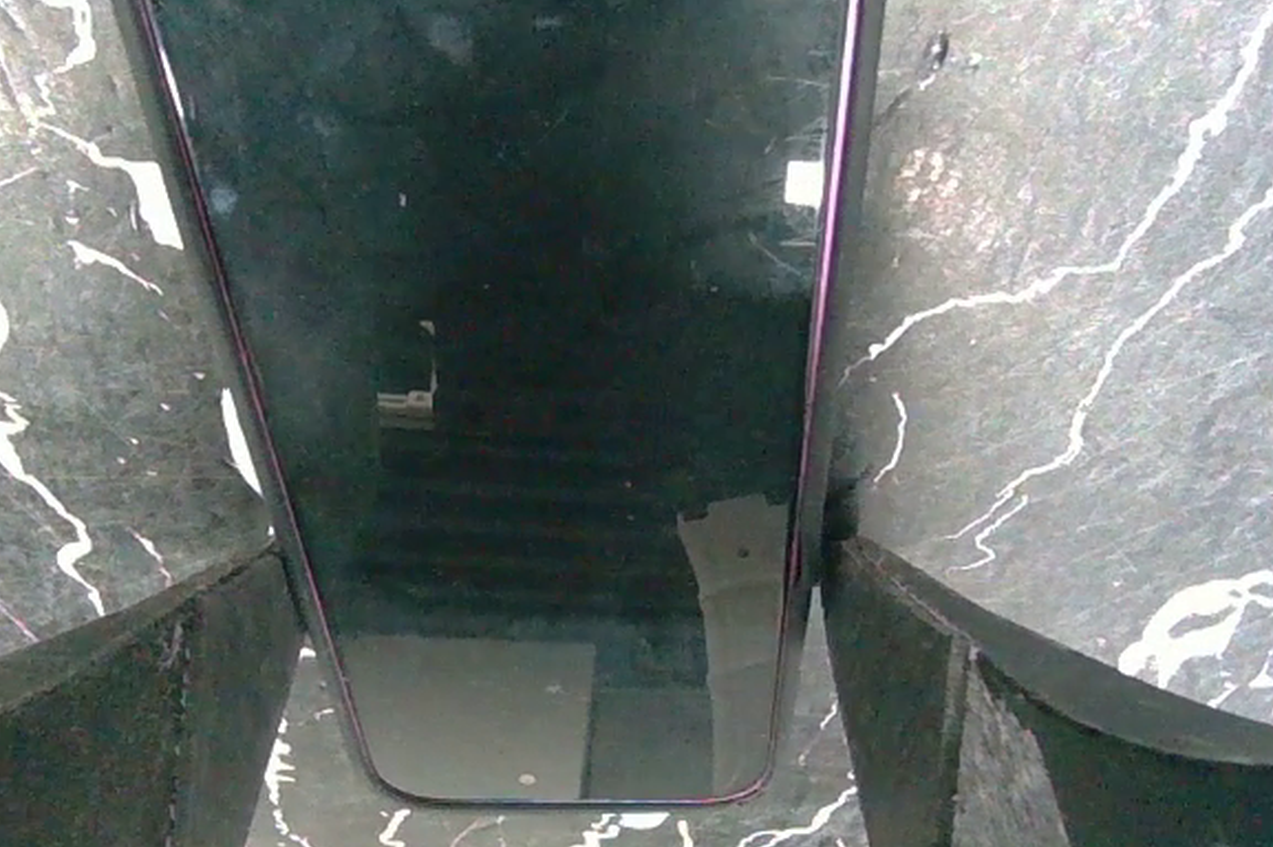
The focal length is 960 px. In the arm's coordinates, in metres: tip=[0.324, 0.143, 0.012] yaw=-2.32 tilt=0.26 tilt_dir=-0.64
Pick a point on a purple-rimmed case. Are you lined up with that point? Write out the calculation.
Purple-rimmed case: pixel (501, 327)
Going straight down, the gripper lands at: (560, 559)
Gap right in the image ≈ -0.005 m
Gap up in the image ≈ 0.046 m
Image right, in the arm's axes = (cos(yaw), sin(yaw)) = (cos(-2.32), sin(-2.32)) = (-0.681, -0.732)
Image up, in the arm's axes = (-sin(yaw), cos(yaw)) = (0.732, -0.681)
Move = gap right * image right + gap up * image up = -0.005 * (-0.681, -0.732) + 0.046 * (0.732, -0.681) = (0.037, -0.028) m
Target = tip + move = (0.324, 0.143) + (0.037, -0.028) = (0.361, 0.115) m
Distance to move = sqrt(0.037^2 + (-0.028)^2) = 0.046 m
Lined up (within 0.02 m)? 0.046 >= 0.02, so no
